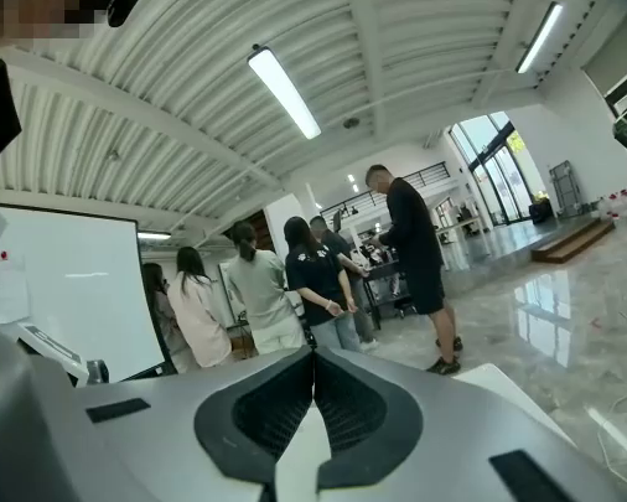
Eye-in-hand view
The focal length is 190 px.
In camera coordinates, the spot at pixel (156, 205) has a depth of 2.42 m.
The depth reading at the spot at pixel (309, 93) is 1.66 m.
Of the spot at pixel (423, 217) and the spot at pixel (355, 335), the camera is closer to the spot at pixel (423, 217).
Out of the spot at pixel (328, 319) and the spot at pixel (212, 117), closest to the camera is the spot at pixel (328, 319).
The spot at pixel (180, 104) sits 1.25 m from the camera.
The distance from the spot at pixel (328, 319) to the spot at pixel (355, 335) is 0.29 m.
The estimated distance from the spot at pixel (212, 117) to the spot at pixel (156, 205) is 1.81 m.
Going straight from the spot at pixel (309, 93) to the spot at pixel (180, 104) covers 1.28 m.
